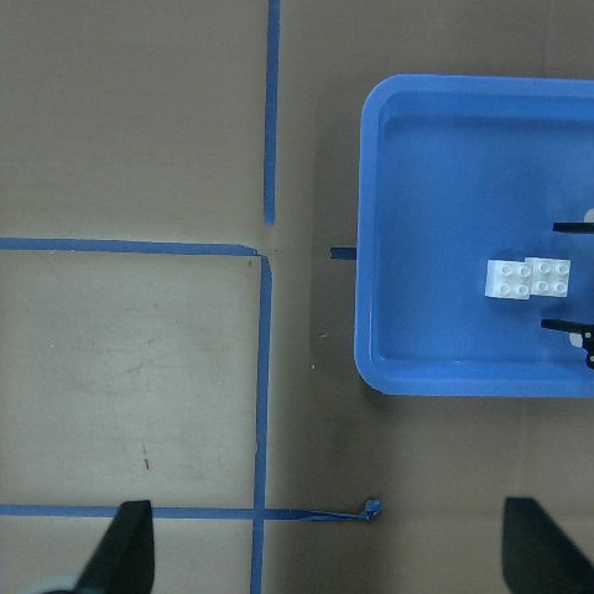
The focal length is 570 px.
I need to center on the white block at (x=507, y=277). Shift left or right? That's right.
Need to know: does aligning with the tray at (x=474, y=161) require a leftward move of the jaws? nope
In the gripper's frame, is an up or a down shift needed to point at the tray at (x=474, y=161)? It's up.
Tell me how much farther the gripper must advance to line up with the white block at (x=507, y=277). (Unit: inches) 13.4 in.
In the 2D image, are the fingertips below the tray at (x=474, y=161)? Yep.
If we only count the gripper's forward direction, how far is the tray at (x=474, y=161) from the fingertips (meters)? It's 0.363 m.
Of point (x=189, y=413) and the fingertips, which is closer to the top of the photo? Point (x=189, y=413) is nearer the top of the photo than the fingertips.
